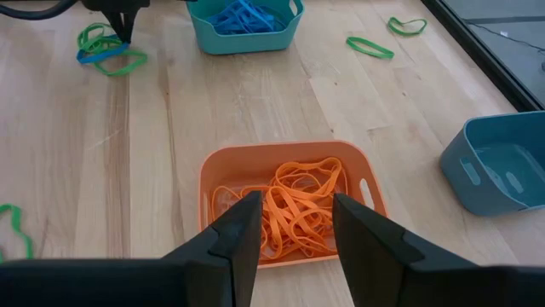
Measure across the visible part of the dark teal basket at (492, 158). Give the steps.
True size ≈ 11.2 cm
Opposite edges: (492, 116), (492, 215)
Size in the image = 215 - 116 = 99 px
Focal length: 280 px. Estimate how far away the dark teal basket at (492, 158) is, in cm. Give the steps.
Depth = focal length · true size / size in the image = 280 · 11.2 / 99 = 31.7 cm
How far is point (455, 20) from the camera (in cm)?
48.8
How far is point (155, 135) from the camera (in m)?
0.31
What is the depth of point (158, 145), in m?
0.30
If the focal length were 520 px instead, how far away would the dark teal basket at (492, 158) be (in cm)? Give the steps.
Depth = focal length · true size / size in the image = 520 · 11.2 / 99 = 58.8 cm
